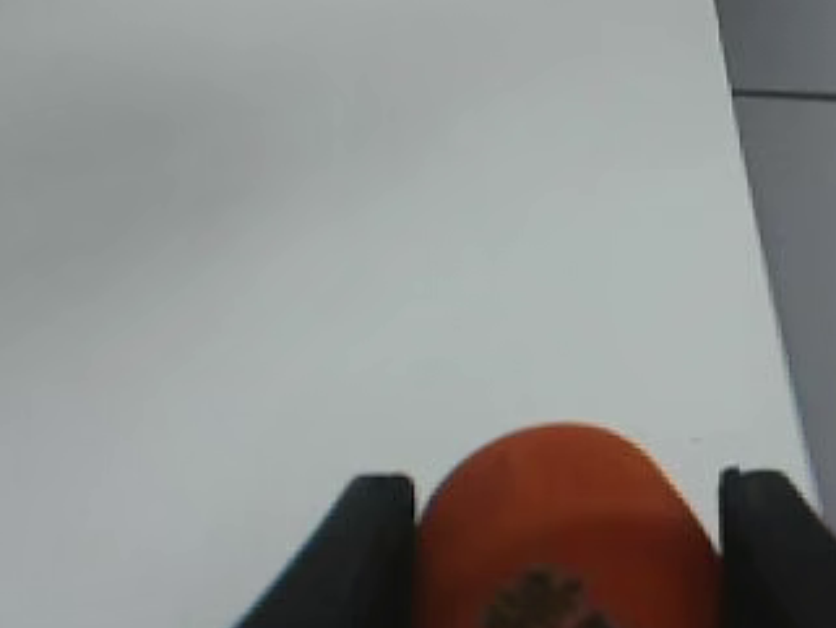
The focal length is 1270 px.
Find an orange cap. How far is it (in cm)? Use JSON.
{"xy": [566, 603], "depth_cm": 9.4}
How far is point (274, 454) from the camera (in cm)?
45.2
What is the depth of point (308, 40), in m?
0.43
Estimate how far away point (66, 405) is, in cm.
40.7
